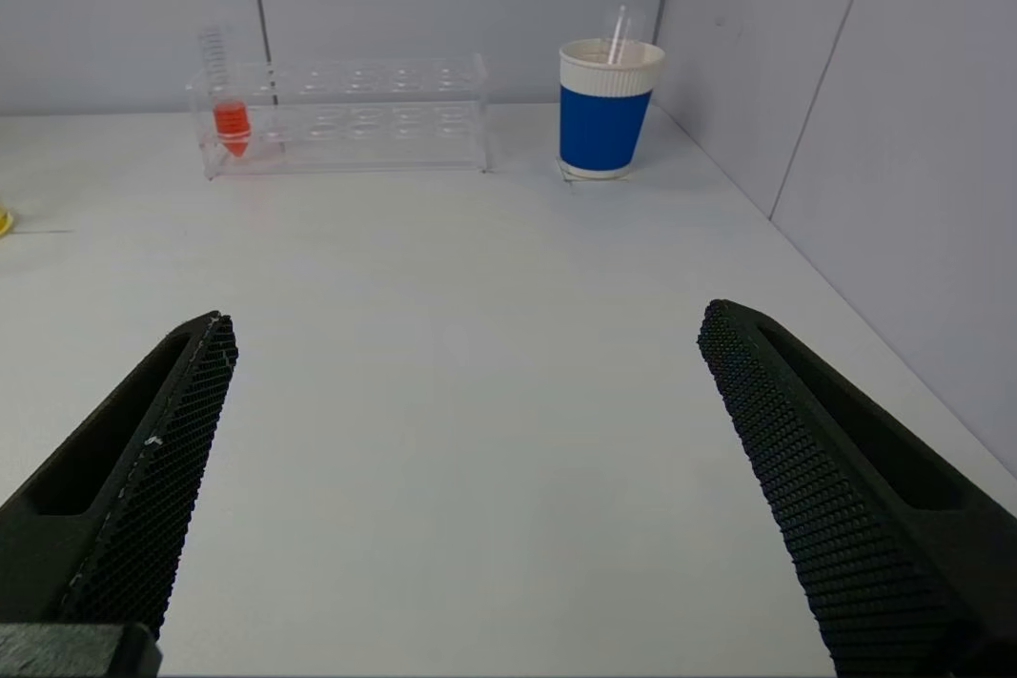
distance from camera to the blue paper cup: 17.7 inches
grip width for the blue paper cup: 2.5 inches
